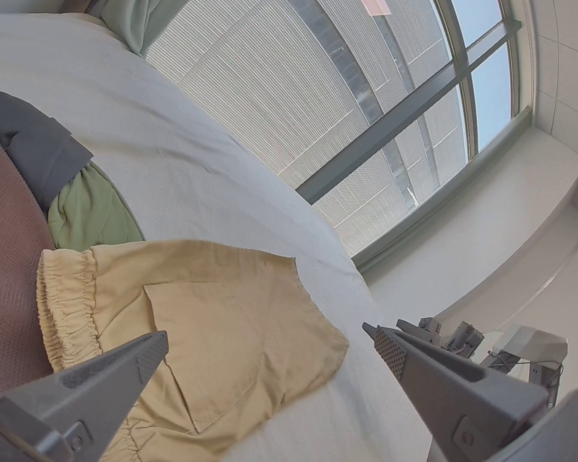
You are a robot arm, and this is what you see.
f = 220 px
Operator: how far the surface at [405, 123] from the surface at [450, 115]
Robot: 0.64 meters
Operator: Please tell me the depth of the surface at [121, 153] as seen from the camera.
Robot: 0.27 meters
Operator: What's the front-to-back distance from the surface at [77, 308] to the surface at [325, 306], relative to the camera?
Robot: 0.49 meters
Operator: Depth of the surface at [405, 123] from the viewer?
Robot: 1.33 meters
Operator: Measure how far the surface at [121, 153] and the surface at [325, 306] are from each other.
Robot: 0.57 meters
